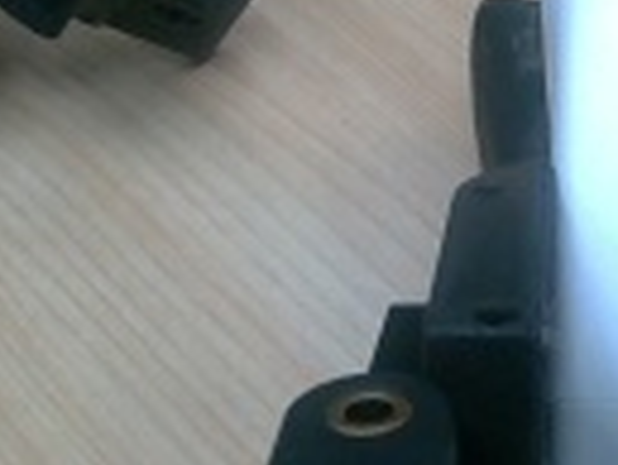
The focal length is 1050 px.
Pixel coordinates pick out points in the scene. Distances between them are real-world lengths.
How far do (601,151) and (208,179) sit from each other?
17.8cm

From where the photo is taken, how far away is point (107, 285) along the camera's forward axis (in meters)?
0.255

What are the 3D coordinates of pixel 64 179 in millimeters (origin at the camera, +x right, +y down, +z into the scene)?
(-58, -13, 277)

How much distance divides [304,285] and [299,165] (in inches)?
1.51

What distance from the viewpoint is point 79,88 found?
0.298m

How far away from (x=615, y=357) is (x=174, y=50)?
216 mm

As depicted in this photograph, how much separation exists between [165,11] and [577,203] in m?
0.190

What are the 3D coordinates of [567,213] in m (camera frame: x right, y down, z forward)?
(0.026, -0.002, 0.102)

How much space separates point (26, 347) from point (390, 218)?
87 mm

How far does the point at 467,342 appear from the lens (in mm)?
75

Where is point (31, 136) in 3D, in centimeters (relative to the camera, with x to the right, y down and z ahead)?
(-6.8, -2.5, 28.8)

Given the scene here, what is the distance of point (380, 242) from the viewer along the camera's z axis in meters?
0.258

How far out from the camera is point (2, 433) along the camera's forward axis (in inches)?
9.18

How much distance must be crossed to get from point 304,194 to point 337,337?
0.044 m

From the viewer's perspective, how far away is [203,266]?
257 mm

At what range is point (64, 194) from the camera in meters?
0.274

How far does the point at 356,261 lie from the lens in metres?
0.255

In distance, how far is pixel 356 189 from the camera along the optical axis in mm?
269
